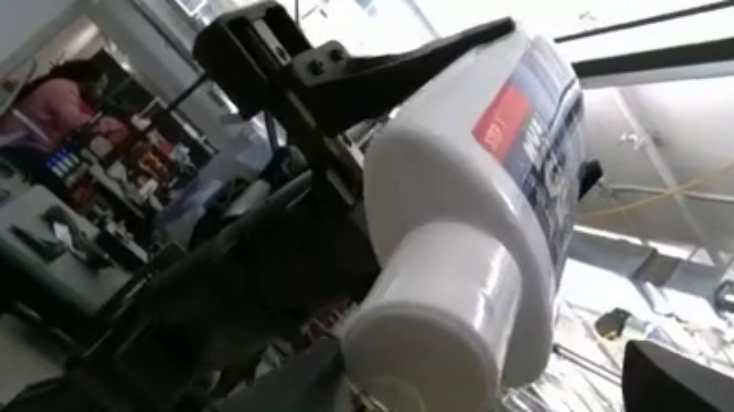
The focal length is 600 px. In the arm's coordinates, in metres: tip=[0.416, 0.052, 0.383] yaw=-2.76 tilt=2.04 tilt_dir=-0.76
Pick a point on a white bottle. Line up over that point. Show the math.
White bottle: pixel (478, 242)
Spot straight below the gripper: (489, 361)
Gap right in the picture ≈ -0.015 m
Gap up in the picture ≈ -0.003 m
Picture right, in the arm's axes = (cos(yaw), sin(yaw)) = (cos(-2.76), sin(-2.76)) = (-0.928, -0.372)
Picture up, in the arm's axes = (-sin(yaw), cos(yaw)) = (0.372, -0.928)
Move = gap right * picture right + gap up * picture up = -0.015 * (-0.928, -0.372) + (-0.003) * (0.372, -0.928) = (0.013, 0.008) m
New position = tip + move = (0.416, 0.052) + (0.013, 0.008) = (0.429, 0.060) m
Length of the move = sqrt(0.013^2 + 0.008^2) = 0.015 m
Lined up already (within 0.02 m)? 0.015 < 0.02, so yes
